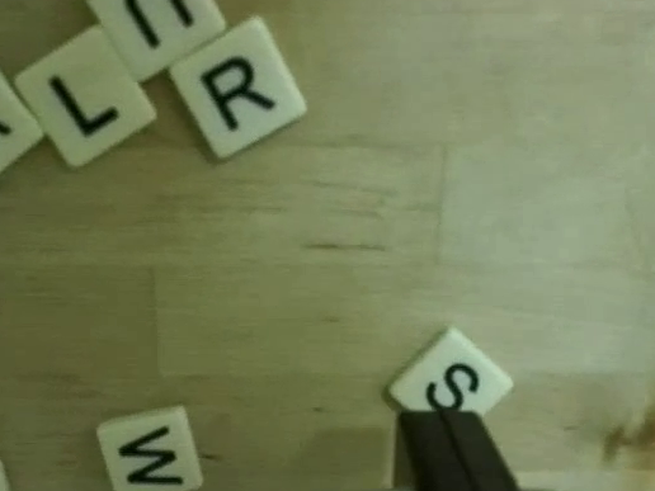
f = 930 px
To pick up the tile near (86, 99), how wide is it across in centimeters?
around 1.8 cm
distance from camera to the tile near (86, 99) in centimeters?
around 16.5 cm
